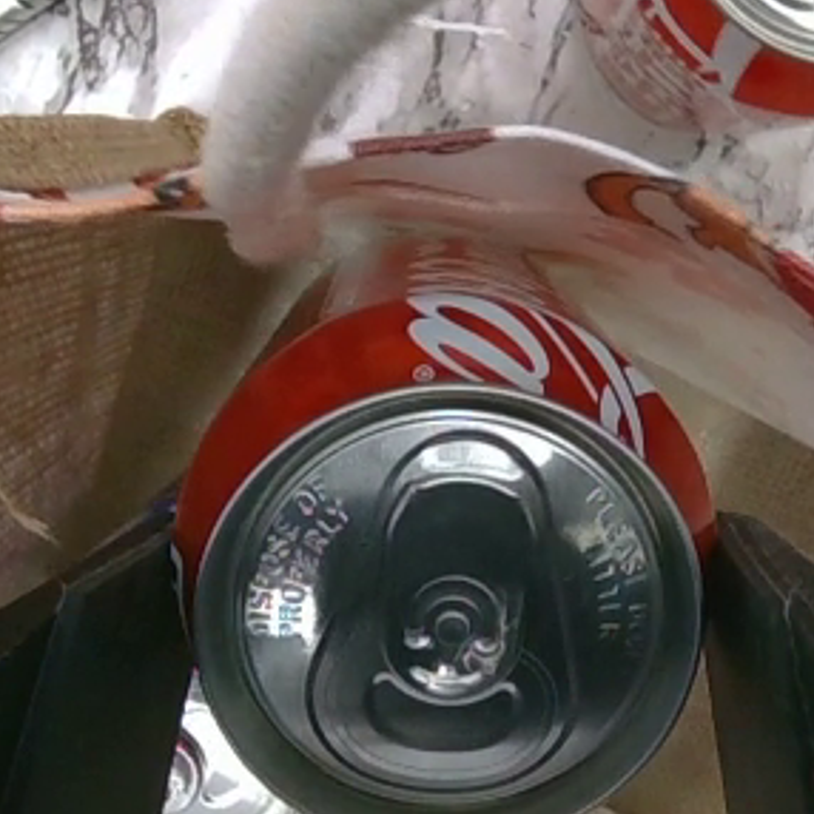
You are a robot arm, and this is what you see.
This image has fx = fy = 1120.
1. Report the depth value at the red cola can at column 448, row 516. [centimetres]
Maybe 11.8 centimetres.
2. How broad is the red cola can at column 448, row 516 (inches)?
Close to 2.5 inches.
